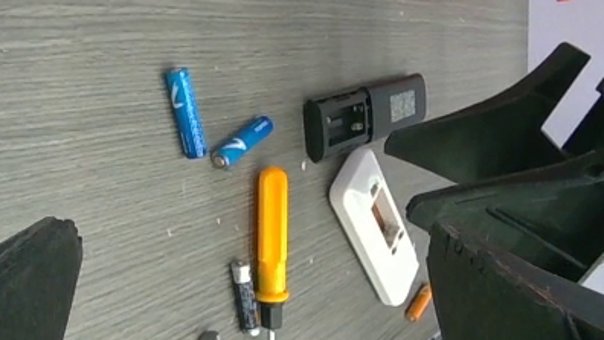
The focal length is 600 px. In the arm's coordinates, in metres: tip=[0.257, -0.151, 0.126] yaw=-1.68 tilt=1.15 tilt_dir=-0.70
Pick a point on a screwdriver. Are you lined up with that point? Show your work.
Screwdriver: at (272, 183)
Spot straight below the gripper: (12, 201)
Offset right in the picture ≈ 0.142 m
Offset up in the picture ≈ -0.001 m
Picture right, in the arm's axes = (cos(yaw), sin(yaw)) = (cos(-1.68), sin(-1.68)) = (-0.109, -0.994)
Picture up, in the arm's axes = (-sin(yaw), cos(yaw)) = (0.994, -0.109)
Move = offset right × picture right + offset up × picture up = 0.142 × (-0.109, -0.994) + (-0.001) × (0.994, -0.109) = (-0.016, -0.141) m
Goal = tip + move = (0.257, -0.151) + (-0.016, -0.141) = (0.241, -0.292) m
Distance to move = √((-0.016)² + (-0.141)²) = 0.142 m
Lined up (within 0.02 m)? 0.142 ≥ 0.02, so no
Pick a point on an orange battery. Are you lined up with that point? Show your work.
Orange battery: at (418, 301)
Spot straight below the gripper: (12, 201)
Offset right in the picture ≈ 0.363 m
Offset up in the picture ≈ -0.111 m
Picture right, in the arm's axes = (cos(yaw), sin(yaw)) = (cos(-1.68), sin(-1.68)) = (-0.109, -0.994)
Picture up, in the arm's axes = (-sin(yaw), cos(yaw)) = (0.994, -0.109)
Move = offset right × picture right + offset up × picture up = 0.363 × (-0.109, -0.994) + (-0.111) × (0.994, -0.109) = (-0.150, -0.349) m
Goal = tip + move = (0.257, -0.151) + (-0.150, -0.349) = (0.107, -0.500) m
Distance to move = √((-0.150)² + (-0.349)²) = 0.380 m
Lined up (within 0.02 m)? 0.380 ≥ 0.02, so no
